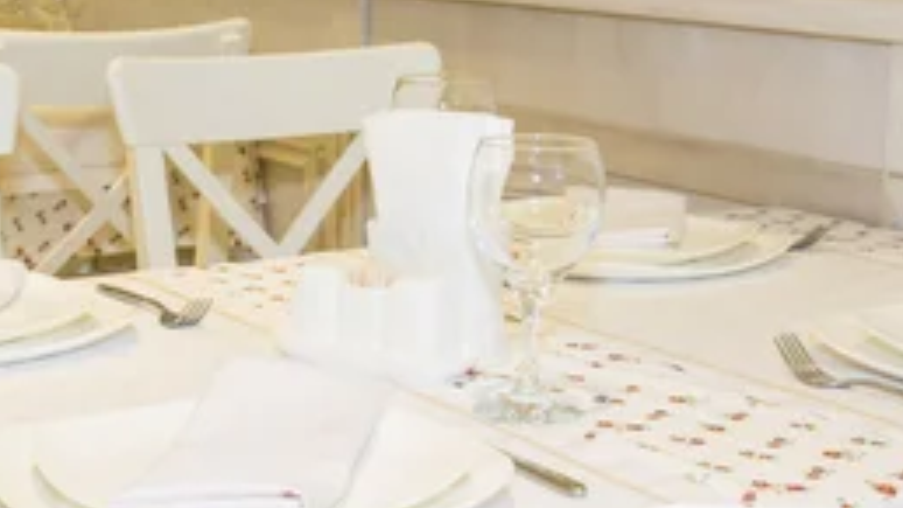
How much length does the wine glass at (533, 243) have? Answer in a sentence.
The longest side of the wine glass at (533, 243) is approximately 0.5 feet.
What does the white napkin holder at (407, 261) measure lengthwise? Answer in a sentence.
Along its longest axis, the white napkin holder at (407, 261) measures 0.5 feet.
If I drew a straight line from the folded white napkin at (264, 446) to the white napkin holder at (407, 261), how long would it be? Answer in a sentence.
The distance from the folded white napkin at (264, 446) to the white napkin holder at (407, 261) is 1.1 feet.
